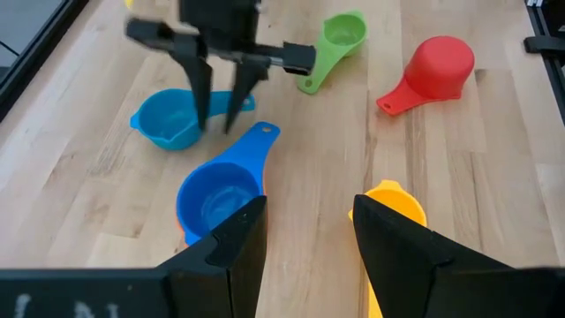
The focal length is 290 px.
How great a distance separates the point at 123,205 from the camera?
326 millimetres

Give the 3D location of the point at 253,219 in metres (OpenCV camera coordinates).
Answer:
(-0.009, 0.016, 0.082)

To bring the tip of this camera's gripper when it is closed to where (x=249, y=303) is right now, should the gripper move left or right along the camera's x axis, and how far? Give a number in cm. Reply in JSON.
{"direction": "left", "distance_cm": 2.0}

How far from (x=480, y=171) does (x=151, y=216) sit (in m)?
0.37

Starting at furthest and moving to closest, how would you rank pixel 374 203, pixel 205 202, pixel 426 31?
pixel 426 31 → pixel 205 202 → pixel 374 203

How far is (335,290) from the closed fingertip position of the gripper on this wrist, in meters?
0.20

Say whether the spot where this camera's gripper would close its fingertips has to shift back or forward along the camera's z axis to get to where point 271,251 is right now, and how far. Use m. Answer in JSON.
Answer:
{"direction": "forward", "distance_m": 0.185}

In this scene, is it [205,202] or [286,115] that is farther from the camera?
[286,115]

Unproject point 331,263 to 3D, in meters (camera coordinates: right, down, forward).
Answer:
(0.047, 0.102, 0.286)

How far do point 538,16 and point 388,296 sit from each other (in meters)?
0.56

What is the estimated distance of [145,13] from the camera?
483mm

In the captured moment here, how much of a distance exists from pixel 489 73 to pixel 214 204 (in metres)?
0.40

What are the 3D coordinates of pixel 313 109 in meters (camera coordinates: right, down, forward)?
(0.038, -0.067, 0.372)

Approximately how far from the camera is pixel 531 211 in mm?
297

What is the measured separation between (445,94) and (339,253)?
241mm

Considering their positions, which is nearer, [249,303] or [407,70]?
[249,303]

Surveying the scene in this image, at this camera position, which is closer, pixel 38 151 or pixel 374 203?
pixel 374 203

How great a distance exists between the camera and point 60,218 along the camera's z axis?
0.32 m

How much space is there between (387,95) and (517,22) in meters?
0.26

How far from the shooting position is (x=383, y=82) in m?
0.39

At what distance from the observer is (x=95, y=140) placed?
0.37 meters

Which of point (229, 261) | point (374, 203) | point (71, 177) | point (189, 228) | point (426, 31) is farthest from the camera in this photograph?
point (426, 31)

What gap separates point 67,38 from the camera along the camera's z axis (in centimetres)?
46.3

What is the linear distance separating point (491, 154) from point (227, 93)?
0.32 metres

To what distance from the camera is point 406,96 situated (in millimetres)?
367

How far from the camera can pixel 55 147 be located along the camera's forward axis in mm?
368

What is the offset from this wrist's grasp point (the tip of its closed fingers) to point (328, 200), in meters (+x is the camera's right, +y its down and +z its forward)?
(0.038, 0.024, 0.206)
